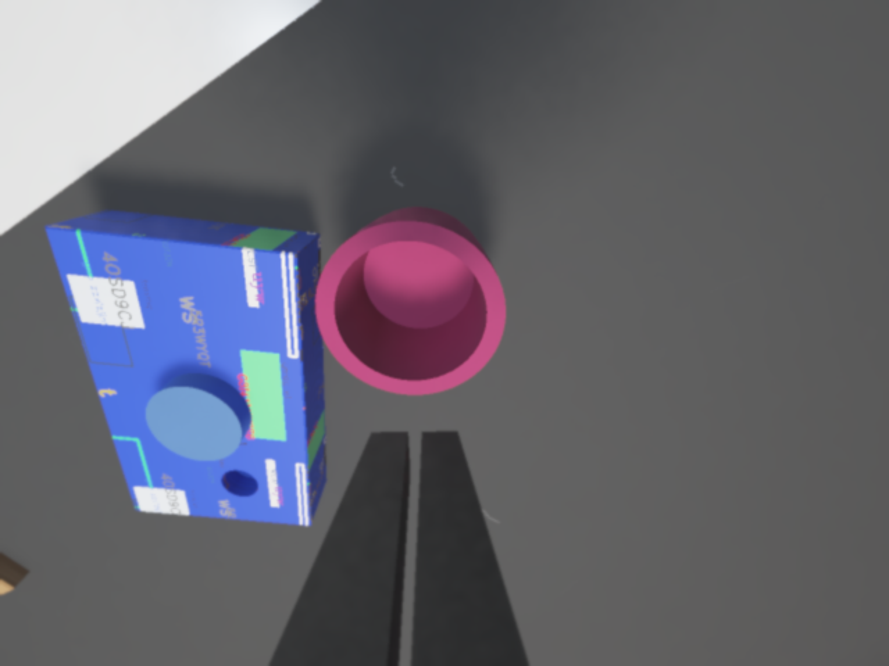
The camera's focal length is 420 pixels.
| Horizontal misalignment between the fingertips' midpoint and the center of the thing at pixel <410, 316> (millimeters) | 9 |
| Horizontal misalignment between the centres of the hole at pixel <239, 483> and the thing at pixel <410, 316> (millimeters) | 99 |
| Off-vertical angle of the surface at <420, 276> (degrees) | 90 |
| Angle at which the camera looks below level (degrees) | 63 |
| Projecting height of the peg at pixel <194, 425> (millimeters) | 8 |
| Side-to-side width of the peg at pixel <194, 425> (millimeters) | 30 |
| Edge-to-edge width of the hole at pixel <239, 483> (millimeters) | 14 |
